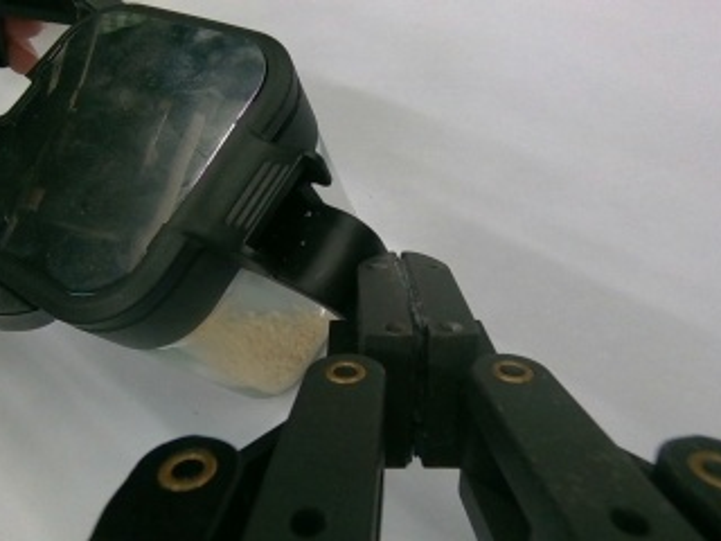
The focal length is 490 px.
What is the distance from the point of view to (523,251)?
0.541 ft

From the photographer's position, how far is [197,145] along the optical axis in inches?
4.06

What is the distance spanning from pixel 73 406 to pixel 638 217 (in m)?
0.21

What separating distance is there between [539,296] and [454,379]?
0.301ft

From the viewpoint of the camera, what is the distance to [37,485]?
0.17 metres

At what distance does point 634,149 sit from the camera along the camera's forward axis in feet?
0.56

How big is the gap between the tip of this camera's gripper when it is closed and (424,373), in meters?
0.04

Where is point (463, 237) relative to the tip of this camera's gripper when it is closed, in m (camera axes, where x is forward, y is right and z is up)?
(0.060, 0.027, 0.018)

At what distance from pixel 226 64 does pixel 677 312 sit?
5.59 inches

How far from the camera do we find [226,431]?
0.538 ft

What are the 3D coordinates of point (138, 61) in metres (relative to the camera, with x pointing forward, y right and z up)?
(0.118, -0.054, 0.050)

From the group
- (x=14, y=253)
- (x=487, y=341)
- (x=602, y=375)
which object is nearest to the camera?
(x=487, y=341)

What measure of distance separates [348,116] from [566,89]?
0.09 meters

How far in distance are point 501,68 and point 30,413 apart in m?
0.23

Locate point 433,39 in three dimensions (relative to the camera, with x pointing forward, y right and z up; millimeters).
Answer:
(216, 32, 102)

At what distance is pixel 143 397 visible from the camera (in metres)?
0.18

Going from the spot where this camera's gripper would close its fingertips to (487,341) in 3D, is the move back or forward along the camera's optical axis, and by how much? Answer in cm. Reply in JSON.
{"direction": "back", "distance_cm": 2.7}

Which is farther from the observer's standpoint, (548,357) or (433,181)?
(433,181)

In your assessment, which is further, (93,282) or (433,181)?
(433,181)

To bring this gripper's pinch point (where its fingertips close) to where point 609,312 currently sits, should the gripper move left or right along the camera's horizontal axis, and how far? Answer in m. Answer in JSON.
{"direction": "right", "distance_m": 0.068}

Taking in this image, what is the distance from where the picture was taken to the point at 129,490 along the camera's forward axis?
52 millimetres

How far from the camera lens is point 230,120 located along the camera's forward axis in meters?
0.10

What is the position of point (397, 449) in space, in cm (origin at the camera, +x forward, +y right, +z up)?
(7.9, 0.6, -2.9)

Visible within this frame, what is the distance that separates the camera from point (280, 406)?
16.3cm

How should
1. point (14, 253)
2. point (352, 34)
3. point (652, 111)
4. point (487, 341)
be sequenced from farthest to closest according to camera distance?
point (352, 34) > point (652, 111) > point (14, 253) > point (487, 341)

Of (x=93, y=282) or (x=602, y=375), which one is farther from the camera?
(x=602, y=375)
